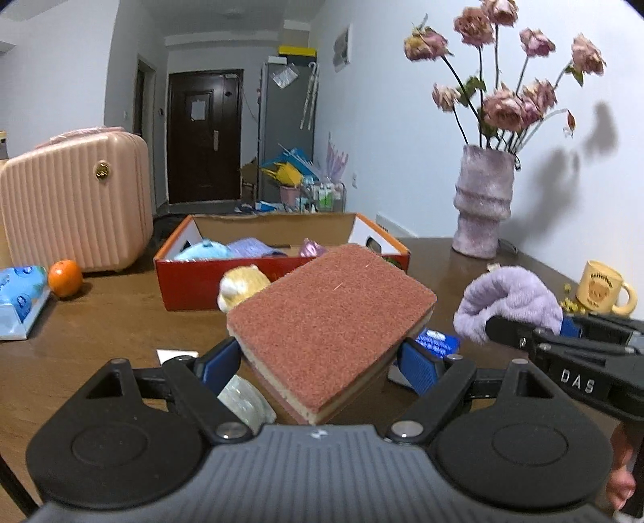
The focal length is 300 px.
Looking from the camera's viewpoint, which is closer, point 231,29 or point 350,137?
point 350,137

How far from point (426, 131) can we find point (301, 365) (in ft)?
4.030

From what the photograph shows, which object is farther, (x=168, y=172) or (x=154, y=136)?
(x=168, y=172)

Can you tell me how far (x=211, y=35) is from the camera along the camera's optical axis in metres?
3.154

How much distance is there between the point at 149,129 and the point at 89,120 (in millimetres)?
1495

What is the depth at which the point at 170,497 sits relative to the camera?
3.5 centimetres

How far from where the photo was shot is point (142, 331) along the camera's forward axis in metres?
0.305

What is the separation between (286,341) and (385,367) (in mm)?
48

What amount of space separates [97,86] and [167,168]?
7.984 feet

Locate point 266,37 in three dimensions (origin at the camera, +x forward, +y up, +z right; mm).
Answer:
(3376, 3369, -790)

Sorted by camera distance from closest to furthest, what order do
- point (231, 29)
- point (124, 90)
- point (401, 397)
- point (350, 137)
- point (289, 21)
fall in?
1. point (401, 397)
2. point (350, 137)
3. point (124, 90)
4. point (289, 21)
5. point (231, 29)

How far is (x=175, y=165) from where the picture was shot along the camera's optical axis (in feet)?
13.357

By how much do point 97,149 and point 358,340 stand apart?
18.16 inches

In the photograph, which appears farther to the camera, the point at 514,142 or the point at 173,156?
the point at 173,156

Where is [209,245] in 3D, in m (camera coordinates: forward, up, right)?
(0.339, 0.028, -0.132)

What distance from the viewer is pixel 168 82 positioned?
3.490 meters

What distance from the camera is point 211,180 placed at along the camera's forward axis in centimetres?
435.3

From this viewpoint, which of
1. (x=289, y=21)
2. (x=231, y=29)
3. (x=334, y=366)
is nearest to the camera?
(x=334, y=366)

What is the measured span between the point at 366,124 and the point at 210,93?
338.2 cm

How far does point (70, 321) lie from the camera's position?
29.4 centimetres

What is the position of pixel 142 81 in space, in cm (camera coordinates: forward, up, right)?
(276.6, 236.6, -225.0)

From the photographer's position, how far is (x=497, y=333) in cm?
17.9

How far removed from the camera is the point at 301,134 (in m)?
2.799
